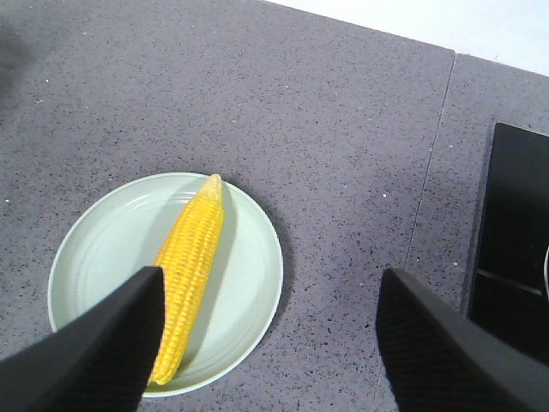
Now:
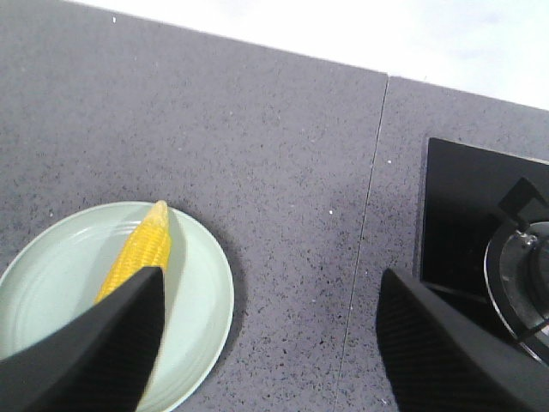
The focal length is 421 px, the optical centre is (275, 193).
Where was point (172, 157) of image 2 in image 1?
[227, 129]
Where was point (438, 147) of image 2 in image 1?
[505, 133]
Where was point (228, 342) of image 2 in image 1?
[275, 317]
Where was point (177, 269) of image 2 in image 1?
[228, 242]
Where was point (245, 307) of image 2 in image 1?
[292, 284]
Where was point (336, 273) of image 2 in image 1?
[386, 258]
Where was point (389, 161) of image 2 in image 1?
[451, 146]
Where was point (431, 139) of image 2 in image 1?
[497, 124]
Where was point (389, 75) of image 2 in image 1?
[457, 53]
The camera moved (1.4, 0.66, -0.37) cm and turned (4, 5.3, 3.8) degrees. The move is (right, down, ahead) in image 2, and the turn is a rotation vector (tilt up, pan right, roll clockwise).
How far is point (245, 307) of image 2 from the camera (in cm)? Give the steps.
Same point in image 1: (292, 284)
Lens distortion: small
With the camera's turn undone = (292, 284) rotated by (-4, -5.3, -3.8) degrees = (260, 315)
Parallax in x = 260 − 245 = 15 px
Pixels from centre = 260 − 275 = -15 px
Depth = (focal length × move right − pixels from centre × move ahead) ÷ parallax = (421 × 1.4 − (-15) × (-0.37)) ÷ 15 = (589.4 − 5.55) ÷ 15 = 583.85 ÷ 15 = 38.9 cm
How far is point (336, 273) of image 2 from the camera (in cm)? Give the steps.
Same point in image 1: (386, 258)
Lens distortion: small
With the camera's turn undone = (386, 258) rotated by (-4, -5.3, -3.8) degrees = (351, 281)
Parallax in x = 351 − 336 = 15 px
Pixels from centre = 351 − 275 = 76 px
Depth = (focal length × move right − pixels from centre × move ahead) ÷ parallax = (421 × 1.4 − 76 × (-0.37)) ÷ 15 = (589.4 − (-28.12)) ÷ 15 = 617.52 ÷ 15 = 41.2 cm
